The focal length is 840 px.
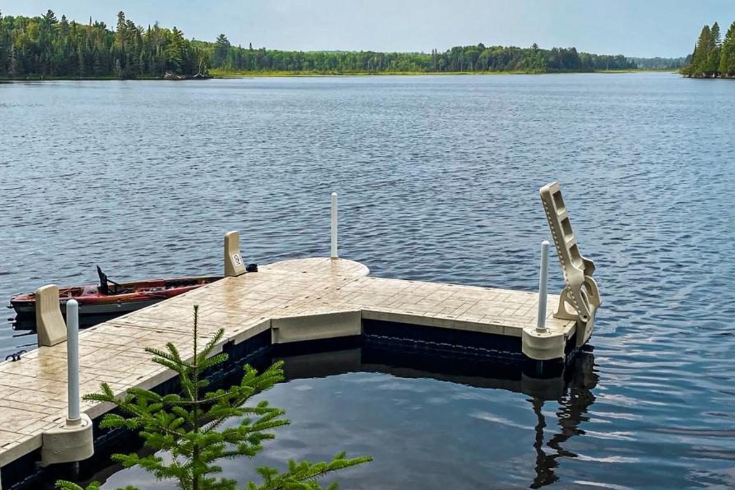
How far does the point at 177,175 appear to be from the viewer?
126 feet

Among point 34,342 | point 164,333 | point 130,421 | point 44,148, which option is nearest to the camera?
point 130,421

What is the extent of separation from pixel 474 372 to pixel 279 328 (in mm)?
3380

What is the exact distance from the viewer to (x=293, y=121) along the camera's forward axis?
254 ft

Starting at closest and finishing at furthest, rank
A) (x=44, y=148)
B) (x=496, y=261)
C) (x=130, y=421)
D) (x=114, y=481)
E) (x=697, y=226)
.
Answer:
(x=130, y=421), (x=114, y=481), (x=496, y=261), (x=697, y=226), (x=44, y=148)

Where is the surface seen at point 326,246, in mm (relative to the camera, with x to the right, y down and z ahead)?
(-1143, 37, 23554)

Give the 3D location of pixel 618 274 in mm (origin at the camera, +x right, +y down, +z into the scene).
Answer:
(6154, 721, 20261)

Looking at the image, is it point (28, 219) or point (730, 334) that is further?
point (28, 219)

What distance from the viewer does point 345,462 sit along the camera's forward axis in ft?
14.6

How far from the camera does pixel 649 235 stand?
24.7 meters

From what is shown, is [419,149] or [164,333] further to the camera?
[419,149]

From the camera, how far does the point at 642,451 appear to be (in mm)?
11125

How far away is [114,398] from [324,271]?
41.9 ft

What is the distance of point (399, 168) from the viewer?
41113 mm

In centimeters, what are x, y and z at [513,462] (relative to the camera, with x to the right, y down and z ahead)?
(192, 285, 1104)

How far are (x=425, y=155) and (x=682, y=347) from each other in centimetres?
3308

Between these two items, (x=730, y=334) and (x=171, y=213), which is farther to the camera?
(x=171, y=213)

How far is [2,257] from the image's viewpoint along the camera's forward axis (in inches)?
886

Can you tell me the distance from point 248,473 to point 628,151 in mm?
43460

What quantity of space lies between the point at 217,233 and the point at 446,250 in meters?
7.24

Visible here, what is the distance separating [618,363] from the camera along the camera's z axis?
47.0 feet

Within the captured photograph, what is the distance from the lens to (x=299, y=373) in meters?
14.4

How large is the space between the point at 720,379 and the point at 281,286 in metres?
8.07
